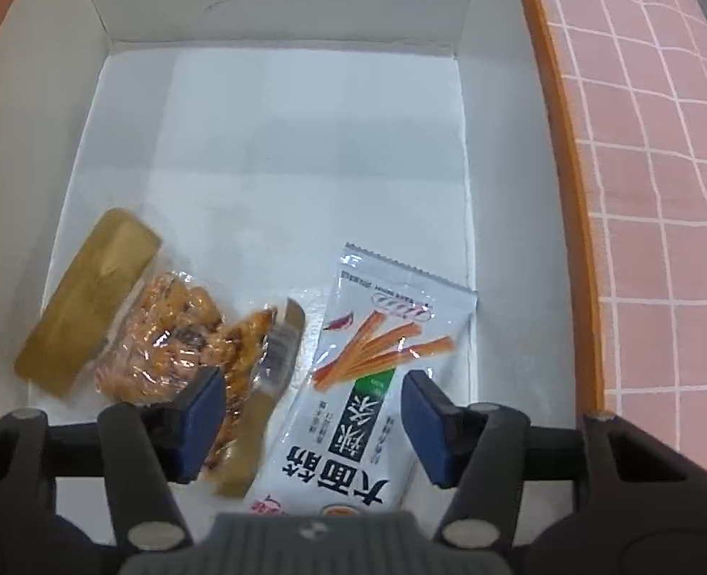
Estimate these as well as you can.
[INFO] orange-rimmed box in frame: Yes.
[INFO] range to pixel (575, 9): 30.8 cm.
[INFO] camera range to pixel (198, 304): 22.1 cm.
